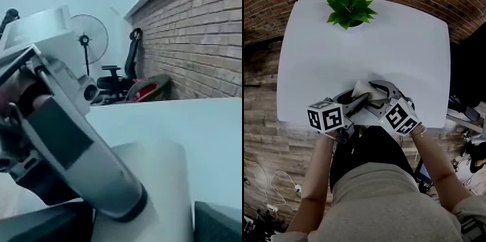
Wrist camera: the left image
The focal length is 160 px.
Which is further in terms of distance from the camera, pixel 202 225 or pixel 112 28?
pixel 112 28

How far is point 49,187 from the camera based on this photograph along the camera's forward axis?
128 mm

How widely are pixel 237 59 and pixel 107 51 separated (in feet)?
8.564

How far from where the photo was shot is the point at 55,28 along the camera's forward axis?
0.116m

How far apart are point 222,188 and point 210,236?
0.143 metres

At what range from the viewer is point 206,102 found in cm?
45.8

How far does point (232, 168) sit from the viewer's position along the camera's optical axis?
0.656ft

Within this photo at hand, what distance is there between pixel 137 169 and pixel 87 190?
29 mm

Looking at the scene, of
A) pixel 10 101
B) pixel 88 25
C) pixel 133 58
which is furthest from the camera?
pixel 88 25

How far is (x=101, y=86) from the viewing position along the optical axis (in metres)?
2.419

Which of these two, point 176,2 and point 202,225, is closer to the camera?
point 202,225

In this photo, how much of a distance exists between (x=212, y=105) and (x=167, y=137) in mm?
241

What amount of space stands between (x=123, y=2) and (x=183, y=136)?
3056mm

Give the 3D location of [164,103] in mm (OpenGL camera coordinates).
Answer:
(127, 50, -455)

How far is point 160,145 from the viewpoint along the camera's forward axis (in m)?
0.105

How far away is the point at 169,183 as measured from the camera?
0.294 feet

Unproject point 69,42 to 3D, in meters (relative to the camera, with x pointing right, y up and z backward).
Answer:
(-0.043, 0.063, -0.123)

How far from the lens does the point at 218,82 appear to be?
773 mm

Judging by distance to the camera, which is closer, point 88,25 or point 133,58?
point 133,58

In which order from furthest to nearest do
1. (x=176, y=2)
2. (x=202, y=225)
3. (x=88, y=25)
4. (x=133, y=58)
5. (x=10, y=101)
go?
(x=88, y=25)
(x=133, y=58)
(x=176, y=2)
(x=10, y=101)
(x=202, y=225)

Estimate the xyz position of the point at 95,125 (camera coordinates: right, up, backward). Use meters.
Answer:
(-0.057, -0.009, -0.355)

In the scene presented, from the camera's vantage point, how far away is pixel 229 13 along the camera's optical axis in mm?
605

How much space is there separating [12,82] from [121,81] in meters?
2.197
